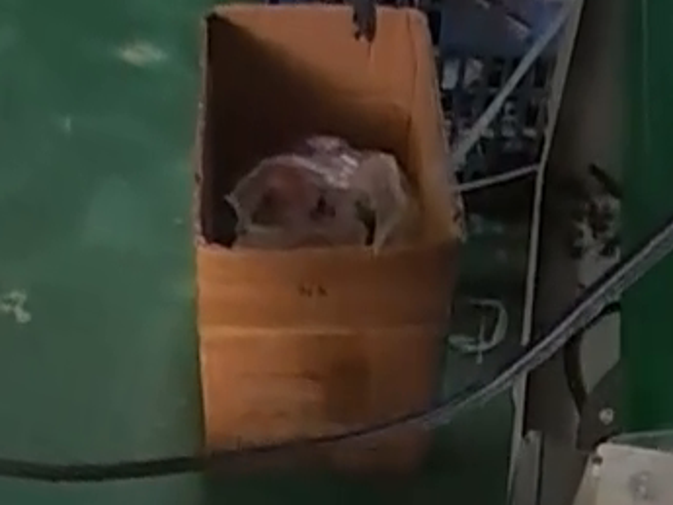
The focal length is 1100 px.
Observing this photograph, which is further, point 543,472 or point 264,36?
point 264,36

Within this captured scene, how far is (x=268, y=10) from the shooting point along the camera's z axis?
4.247 feet

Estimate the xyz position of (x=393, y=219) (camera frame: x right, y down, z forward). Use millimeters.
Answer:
(66, -39, 1301)

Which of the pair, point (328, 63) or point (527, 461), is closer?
point (527, 461)

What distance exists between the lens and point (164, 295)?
1.513 m

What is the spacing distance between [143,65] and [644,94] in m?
1.258

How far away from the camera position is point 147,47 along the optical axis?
2016 mm

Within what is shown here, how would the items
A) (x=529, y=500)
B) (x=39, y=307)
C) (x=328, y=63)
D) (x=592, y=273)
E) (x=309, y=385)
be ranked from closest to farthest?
(x=529, y=500), (x=592, y=273), (x=309, y=385), (x=328, y=63), (x=39, y=307)

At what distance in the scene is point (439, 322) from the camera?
3.658 ft

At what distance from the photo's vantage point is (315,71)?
1.318 meters

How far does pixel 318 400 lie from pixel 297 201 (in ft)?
0.822

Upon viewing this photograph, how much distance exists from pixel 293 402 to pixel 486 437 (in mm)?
274

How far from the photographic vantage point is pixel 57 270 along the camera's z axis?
160.5cm

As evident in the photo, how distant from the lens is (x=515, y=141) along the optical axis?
5.656ft

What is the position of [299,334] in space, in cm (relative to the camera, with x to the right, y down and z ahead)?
(-3.8, 8.3, 111.4)

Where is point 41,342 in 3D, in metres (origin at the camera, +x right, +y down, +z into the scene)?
(-0.419, 0.128, 1.561)

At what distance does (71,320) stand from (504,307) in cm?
61.2

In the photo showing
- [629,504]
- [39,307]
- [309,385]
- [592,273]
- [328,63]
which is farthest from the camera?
[39,307]

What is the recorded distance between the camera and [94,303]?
61.10 inches

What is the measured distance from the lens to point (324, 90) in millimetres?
1343

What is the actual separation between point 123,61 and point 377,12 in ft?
2.625

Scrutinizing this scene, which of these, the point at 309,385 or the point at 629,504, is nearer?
the point at 629,504

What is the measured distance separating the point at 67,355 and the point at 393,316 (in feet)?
2.059
